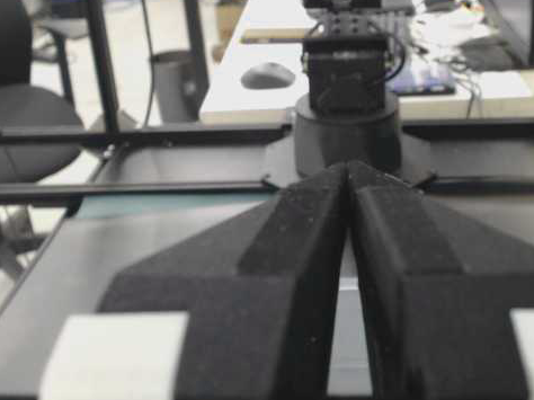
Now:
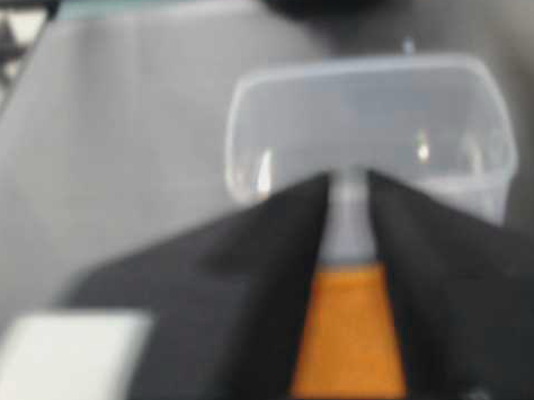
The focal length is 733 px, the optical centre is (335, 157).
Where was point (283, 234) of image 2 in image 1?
on the gripper
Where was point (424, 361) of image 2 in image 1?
on the gripper
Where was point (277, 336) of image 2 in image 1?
on the gripper
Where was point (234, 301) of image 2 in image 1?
on the gripper
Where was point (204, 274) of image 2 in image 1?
on the gripper
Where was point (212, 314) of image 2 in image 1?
on the gripper
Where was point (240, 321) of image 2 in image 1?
on the gripper
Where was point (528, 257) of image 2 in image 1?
on the gripper
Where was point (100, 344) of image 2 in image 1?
on the gripper
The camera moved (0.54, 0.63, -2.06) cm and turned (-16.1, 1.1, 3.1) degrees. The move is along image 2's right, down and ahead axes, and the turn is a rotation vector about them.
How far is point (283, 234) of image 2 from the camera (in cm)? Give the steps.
Same point in image 1: it moves with the camera, so can't triangulate
Depth by eye ≈ 10.3 cm
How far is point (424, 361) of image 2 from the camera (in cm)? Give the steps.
Same point in image 1: it moves with the camera, so can't triangulate
Depth by eye ≈ 7.8 cm
